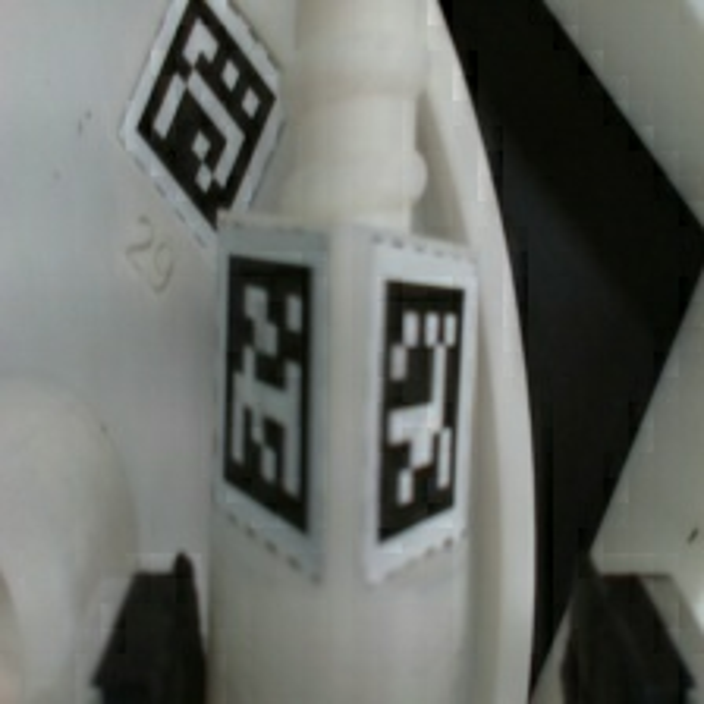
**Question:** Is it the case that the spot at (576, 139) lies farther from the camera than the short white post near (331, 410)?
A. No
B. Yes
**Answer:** B

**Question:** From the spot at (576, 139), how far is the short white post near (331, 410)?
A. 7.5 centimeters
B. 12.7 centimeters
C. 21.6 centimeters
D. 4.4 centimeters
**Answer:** A

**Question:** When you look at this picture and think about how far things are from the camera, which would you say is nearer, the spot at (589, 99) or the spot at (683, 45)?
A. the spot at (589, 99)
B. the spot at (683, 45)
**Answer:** B

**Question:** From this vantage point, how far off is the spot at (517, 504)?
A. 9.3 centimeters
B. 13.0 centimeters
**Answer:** A

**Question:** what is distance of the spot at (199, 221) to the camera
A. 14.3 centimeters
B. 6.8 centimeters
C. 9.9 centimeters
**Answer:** C

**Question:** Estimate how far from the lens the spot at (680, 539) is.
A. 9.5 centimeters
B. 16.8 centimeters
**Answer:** A

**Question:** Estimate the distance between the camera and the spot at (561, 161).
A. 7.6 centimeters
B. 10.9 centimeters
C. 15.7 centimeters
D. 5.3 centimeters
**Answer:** B

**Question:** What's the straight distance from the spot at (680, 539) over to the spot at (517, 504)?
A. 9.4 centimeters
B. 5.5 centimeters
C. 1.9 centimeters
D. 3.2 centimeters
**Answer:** D

